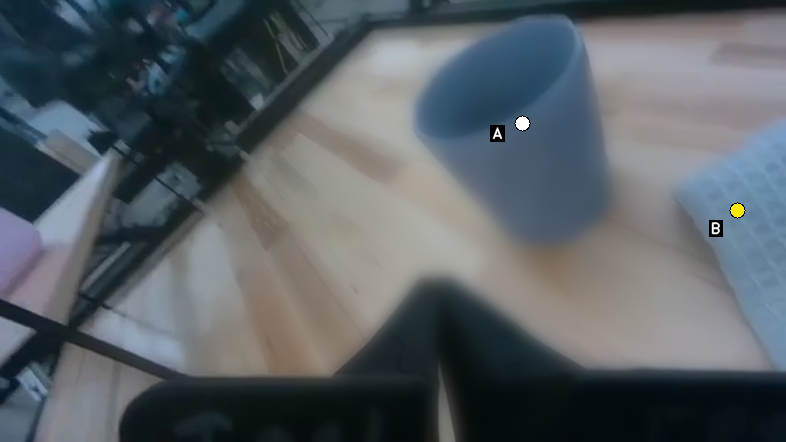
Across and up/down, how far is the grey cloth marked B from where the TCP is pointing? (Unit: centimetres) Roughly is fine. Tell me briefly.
About 13 centimetres to the right and 0 centimetres up.

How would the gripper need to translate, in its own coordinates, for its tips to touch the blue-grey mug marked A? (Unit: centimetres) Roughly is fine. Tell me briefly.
4 centimetres to the right, 4 centimetres up and 7 centimetres forward.

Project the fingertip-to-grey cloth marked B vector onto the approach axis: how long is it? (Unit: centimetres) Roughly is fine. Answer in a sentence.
It's 6 centimetres.

